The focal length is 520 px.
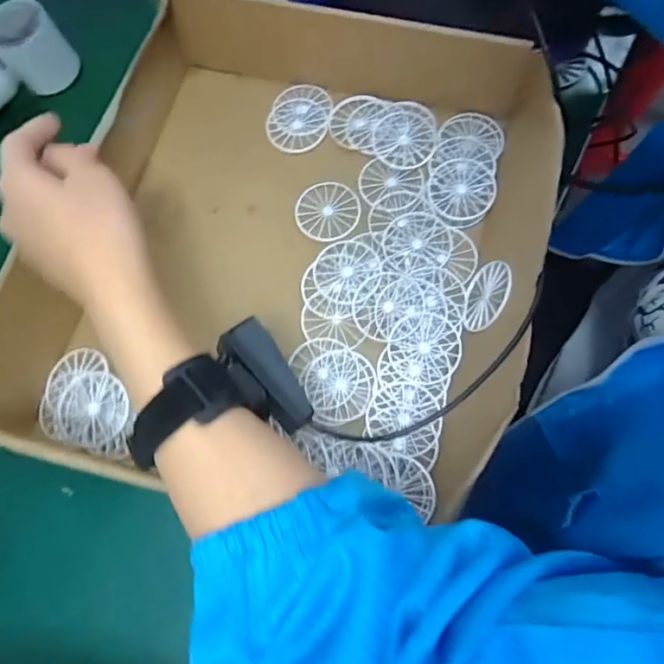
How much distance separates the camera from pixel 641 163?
0.383 m

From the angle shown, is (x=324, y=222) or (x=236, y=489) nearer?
(x=236, y=489)

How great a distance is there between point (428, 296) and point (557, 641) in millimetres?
242

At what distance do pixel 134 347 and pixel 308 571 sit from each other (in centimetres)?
15.7

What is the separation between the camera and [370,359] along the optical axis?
0.377 m

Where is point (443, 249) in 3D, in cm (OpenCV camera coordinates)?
(8.4, -6.2, 39.1)

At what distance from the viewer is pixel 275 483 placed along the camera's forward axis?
0.237m

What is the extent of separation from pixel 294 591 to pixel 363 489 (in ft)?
0.186

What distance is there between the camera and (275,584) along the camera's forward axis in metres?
0.210

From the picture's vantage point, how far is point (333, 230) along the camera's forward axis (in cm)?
40.8

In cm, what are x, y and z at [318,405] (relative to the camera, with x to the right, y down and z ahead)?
(-0.9, 5.1, 36.4)

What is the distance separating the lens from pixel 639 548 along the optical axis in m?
0.216

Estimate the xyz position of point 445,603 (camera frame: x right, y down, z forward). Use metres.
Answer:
(0.042, 0.100, 0.192)

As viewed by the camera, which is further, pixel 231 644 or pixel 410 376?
pixel 410 376

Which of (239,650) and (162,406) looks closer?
(239,650)

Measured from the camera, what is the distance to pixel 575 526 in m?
0.276

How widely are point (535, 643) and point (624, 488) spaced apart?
0.393 ft

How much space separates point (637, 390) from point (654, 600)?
144mm

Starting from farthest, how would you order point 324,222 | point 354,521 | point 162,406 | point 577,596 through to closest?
1. point 324,222
2. point 162,406
3. point 354,521
4. point 577,596

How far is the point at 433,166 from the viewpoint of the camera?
410 mm

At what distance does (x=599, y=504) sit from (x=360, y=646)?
158 millimetres

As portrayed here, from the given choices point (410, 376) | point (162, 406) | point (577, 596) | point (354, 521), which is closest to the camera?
point (577, 596)

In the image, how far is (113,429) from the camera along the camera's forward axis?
0.359 meters
